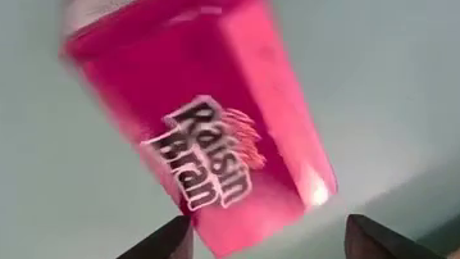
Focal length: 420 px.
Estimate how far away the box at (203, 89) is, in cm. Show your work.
Actual size ≈ 4.0 cm
Endpoints: (123, 134), (282, 46)
Size in pixels = √((282 − 123)² + (134 − 46)²) = 182 px
Distance from the camera = focal length × actual size / size in pixels = 420 × 4.0 / 182 = 9.2 cm
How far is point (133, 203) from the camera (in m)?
0.240
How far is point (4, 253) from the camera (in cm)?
23.2
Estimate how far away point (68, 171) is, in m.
0.219
